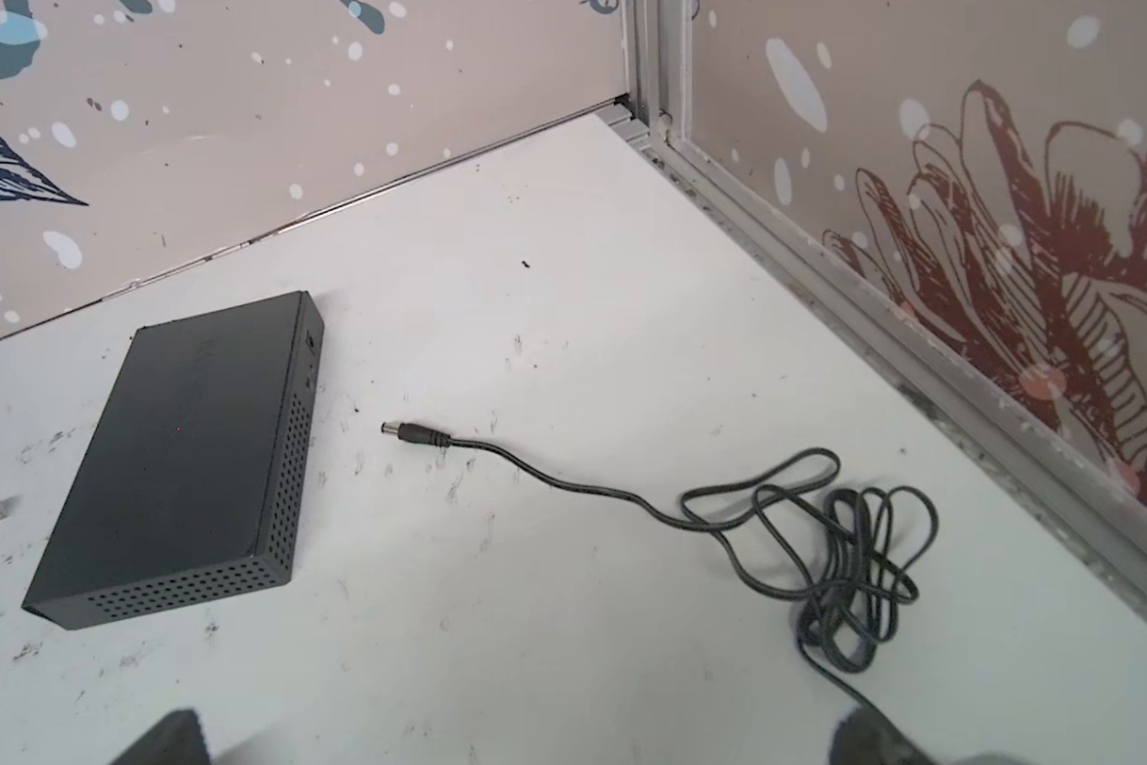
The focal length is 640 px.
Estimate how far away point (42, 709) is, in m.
0.25
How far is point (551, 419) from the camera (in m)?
0.30
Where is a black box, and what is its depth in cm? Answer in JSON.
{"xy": [176, 526], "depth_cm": 27.0}
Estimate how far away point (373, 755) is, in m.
0.22
